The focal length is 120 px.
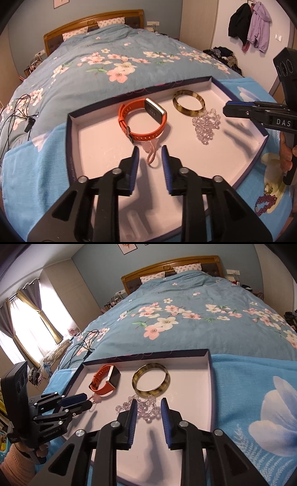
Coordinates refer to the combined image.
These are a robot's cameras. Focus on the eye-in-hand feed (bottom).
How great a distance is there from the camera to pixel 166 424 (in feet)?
0.258

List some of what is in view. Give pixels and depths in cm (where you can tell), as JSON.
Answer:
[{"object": "blue flowered cloth", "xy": [261, 403]}, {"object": "orange watch", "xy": [106, 380]}, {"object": "white floor", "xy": [194, 394], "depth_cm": 14.6}, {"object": "brown mottled bangle", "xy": [151, 382]}, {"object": "cord", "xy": [96, 398]}, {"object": "clear bead bracelet", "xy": [145, 409]}]

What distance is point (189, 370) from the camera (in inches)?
6.95

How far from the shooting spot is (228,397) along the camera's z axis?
0.121 meters

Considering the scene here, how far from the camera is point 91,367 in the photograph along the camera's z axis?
0.275m

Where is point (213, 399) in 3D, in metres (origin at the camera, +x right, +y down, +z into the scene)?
(0.071, 0.036, 0.109)

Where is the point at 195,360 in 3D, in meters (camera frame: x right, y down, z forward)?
(0.072, -0.008, 0.169)

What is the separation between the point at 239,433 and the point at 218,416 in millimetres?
38

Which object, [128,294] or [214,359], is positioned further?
[128,294]

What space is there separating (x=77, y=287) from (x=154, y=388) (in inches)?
116.19

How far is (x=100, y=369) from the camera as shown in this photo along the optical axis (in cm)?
24.0

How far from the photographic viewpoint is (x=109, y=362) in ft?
0.787

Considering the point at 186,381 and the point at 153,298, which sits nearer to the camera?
the point at 186,381

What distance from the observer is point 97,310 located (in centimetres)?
246.0

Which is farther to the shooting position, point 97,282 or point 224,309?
point 97,282

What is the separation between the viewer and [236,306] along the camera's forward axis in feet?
1.509

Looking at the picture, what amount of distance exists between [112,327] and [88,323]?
2.188 m

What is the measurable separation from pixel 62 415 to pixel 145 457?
12.9 centimetres
